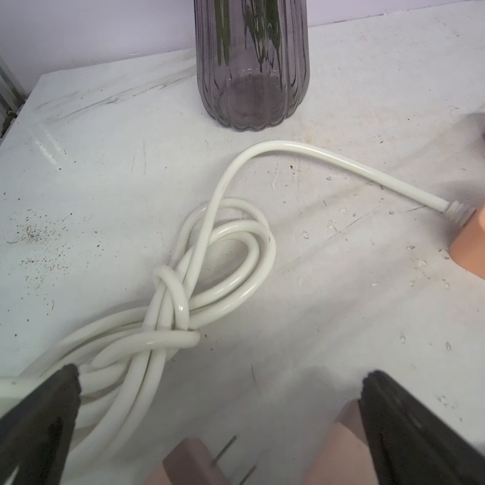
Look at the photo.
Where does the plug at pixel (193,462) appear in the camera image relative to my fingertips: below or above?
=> below
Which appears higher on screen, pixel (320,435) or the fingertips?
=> the fingertips
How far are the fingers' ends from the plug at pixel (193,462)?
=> about 5.0 centimeters
